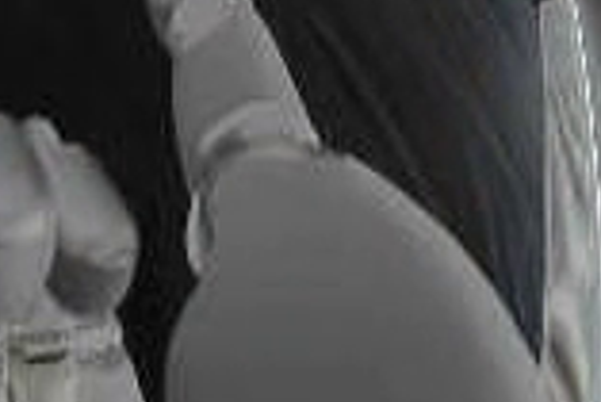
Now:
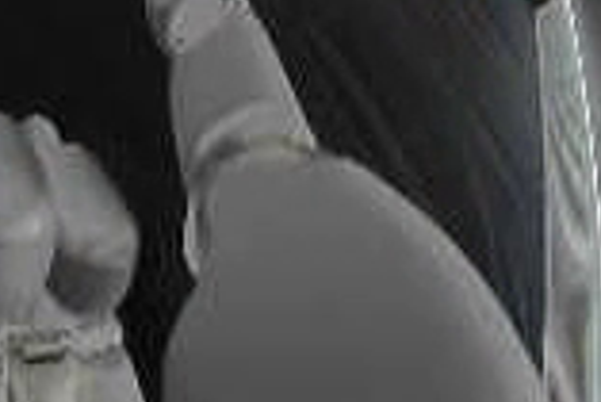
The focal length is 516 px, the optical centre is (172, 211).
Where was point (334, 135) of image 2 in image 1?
[338, 129]
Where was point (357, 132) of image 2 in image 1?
[362, 121]
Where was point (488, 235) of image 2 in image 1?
[490, 232]
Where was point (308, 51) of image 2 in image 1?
[312, 39]
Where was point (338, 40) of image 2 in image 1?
[343, 28]
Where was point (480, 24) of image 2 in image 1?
[484, 17]
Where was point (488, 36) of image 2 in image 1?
[491, 29]
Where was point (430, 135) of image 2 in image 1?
[433, 127]
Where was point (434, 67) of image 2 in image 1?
[437, 58]
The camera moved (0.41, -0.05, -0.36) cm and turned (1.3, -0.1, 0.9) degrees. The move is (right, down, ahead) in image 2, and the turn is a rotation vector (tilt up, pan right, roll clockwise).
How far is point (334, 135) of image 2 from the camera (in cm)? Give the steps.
Match in image 1: (338, 129)
Lens distortion: too large to triangulate
Depth ≈ 95.0 cm
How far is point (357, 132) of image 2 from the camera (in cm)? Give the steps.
Match in image 1: (362, 121)
Lens distortion: too large to triangulate
Depth ≈ 100.3 cm
